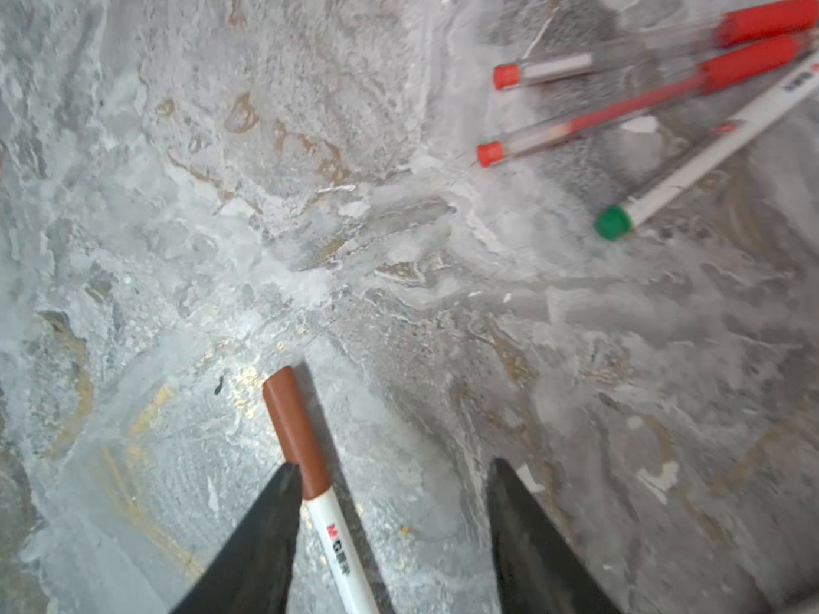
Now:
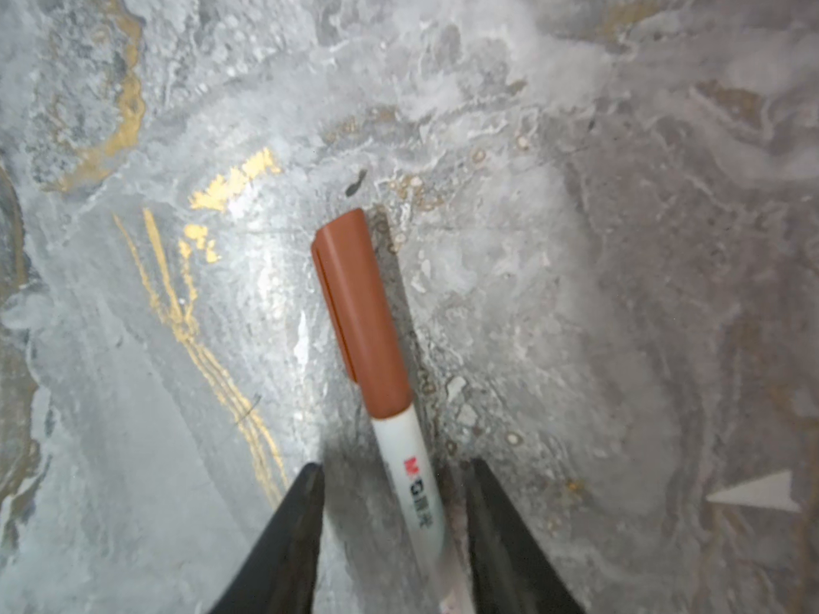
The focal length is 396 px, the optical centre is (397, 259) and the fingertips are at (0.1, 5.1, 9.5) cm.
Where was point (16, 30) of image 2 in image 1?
[15, 369]
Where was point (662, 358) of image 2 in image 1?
[422, 421]
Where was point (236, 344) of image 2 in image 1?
[172, 514]
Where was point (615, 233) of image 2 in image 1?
[367, 360]
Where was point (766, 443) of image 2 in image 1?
[504, 451]
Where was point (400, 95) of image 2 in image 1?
[229, 328]
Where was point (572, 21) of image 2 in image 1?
[305, 261]
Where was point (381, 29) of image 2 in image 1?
[211, 299]
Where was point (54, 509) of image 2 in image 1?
out of view
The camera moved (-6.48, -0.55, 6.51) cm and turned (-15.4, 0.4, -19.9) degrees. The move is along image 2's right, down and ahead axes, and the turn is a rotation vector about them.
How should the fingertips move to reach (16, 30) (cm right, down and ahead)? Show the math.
In image 1: (15, 369)
Lens distortion: small, but non-square pixels can throw off triangulation
Depth ~ 9.2 cm
Right of the camera ~ -8.9 cm
Down from the camera ~ -5.0 cm
Offset = (right, down, depth) - fingertips = (-8.9, -5.0, 9.2) - (0.1, 5.1, 9.5) = (-9.0, -10.1, -0.3) cm
Is that point where the fingertips would close? no
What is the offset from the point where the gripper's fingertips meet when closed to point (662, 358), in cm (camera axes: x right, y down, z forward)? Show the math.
In image 1: (422, 421)
Lens distortion: small
Corrected for the turn = (422, 421) rotated by (15.4, -0.4, 19.9) degrees = (382, 307)
Disparity in x = 382 - 662 = -280 px
Pixels from centre = 382 - 397 = -15 px
Depth = (focal length * move right - pixels from centre * move ahead) / disparity = (396 * (-6.48) - (-15) * 6.51) / (-280) = (-2566.08 - (-97.65)) / (-280) = -2468.43 / (-280) = 8.8 cm
Right of the camera = (x - centre x) * depth / focal length = (662 - 397) * 8.8 / 396 = 5.9 cm
Down from the camera = (y - centre y) * depth / focal length = (358 - 259) * 8.8 / 396 = 2.2 cm
Offset = (right, down, depth) - fingertips = (5.9, 2.2, 8.8) - (0.1, 5.1, 9.5) = (5.8, -2.9, -0.7) cm
Is that point where the fingertips would close? no
